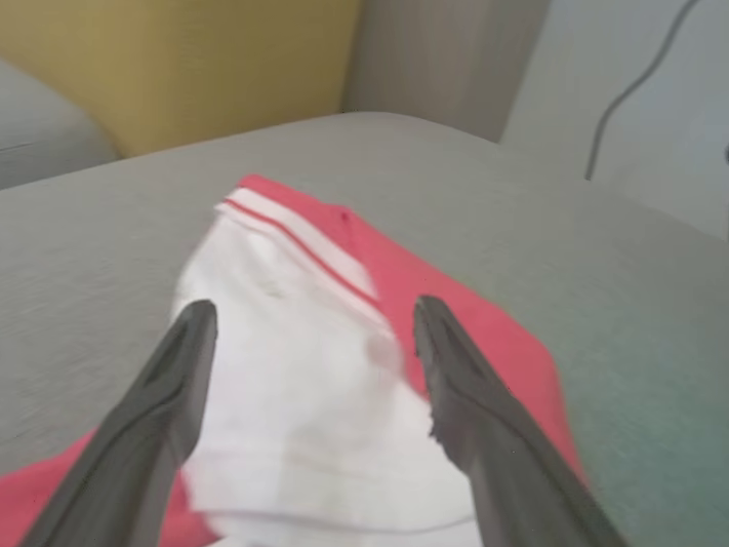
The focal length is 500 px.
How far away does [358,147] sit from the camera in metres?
0.470

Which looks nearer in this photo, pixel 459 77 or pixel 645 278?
pixel 645 278

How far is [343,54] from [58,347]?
0.585 m

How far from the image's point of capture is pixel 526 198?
17.30 inches

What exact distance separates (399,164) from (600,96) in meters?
0.472

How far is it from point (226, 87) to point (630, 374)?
454 millimetres

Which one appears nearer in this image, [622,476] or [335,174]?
[622,476]

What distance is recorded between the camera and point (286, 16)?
1.768 feet

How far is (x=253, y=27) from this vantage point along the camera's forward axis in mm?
510

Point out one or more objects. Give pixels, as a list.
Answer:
- garment (485,331)

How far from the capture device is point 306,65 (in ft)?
1.978

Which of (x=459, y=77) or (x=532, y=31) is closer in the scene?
(x=459, y=77)

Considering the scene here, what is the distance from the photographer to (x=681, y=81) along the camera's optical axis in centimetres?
69.7

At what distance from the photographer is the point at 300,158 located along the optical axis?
1.376ft

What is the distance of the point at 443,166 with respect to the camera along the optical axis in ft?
1.524

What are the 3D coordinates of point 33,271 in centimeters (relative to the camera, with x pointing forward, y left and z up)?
(22.6, 16.0, 0.1)

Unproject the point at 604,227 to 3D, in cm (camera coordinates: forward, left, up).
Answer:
(42.8, -19.4, 3.8)

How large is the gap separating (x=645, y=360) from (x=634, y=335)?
21 millimetres
